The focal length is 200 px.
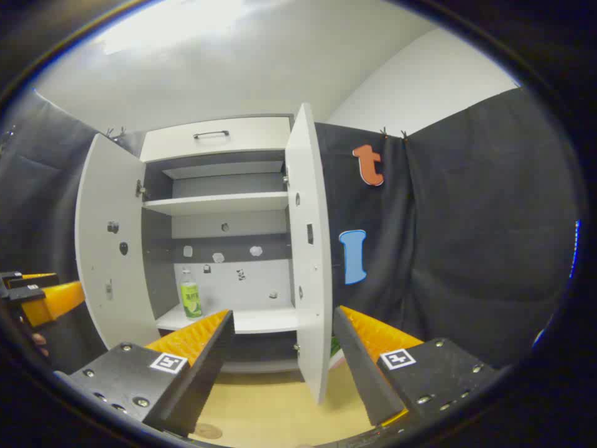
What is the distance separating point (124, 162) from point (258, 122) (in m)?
0.44

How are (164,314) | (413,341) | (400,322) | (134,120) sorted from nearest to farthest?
(413,341) < (164,314) < (400,322) < (134,120)

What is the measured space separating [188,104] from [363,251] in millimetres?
2333

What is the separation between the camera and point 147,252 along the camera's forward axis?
1.621 feet

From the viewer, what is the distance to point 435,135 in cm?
87.4

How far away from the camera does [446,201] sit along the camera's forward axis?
866 mm

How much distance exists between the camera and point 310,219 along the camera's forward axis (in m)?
0.36

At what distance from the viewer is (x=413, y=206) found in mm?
1077

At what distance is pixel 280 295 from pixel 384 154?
41.79 inches

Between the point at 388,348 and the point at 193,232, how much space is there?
0.82m

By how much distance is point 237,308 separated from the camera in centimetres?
74.3

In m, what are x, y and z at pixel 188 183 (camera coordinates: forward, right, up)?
(0.742, -0.467, 0.202)

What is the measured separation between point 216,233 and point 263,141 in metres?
0.45

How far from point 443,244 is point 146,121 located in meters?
3.08

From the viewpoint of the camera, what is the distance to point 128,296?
13.64 inches

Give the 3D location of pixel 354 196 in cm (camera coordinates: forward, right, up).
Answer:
(100.3, 29.2, 16.3)

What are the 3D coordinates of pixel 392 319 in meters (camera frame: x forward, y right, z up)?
(1.046, 0.622, -0.685)

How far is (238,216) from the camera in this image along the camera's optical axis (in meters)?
0.79

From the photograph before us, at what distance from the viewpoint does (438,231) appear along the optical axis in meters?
0.91

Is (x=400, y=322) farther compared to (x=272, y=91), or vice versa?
(x=272, y=91)

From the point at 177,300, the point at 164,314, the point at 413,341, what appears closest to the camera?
the point at 413,341

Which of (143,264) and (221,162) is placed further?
(221,162)

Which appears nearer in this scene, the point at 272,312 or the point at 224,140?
the point at 224,140
